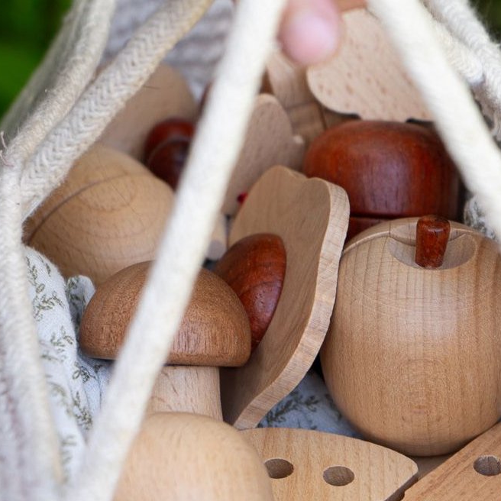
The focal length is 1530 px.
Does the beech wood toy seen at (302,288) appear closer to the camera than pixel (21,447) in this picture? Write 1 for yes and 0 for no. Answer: 0
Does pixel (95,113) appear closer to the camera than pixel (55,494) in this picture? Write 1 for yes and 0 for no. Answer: 0
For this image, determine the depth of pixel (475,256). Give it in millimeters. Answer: Around 421 millimetres.
